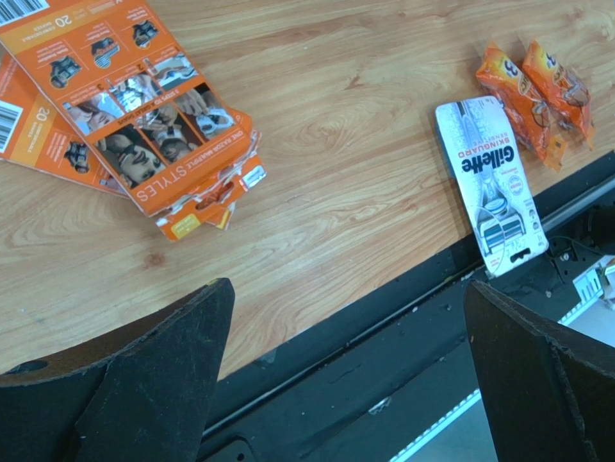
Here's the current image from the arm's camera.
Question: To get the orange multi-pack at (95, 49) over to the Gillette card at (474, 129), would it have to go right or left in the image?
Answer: right

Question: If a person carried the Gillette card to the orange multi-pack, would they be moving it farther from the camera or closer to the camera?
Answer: closer

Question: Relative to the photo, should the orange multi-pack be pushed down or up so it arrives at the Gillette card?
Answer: down

